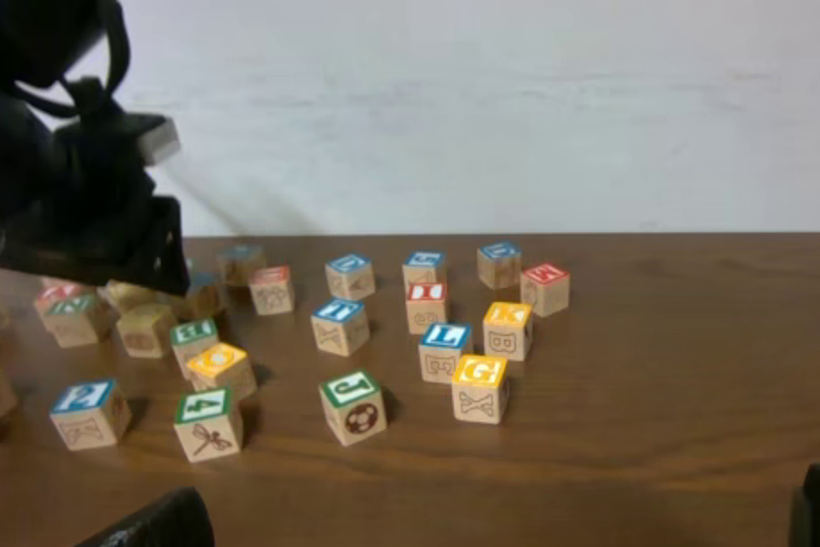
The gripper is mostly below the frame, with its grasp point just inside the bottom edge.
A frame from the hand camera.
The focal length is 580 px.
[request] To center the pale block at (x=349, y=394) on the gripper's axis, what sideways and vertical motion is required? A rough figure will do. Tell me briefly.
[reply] You'd move 85 millimetres left and 113 millimetres down.
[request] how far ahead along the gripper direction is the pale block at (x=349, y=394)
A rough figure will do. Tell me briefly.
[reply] About 223 millimetres.
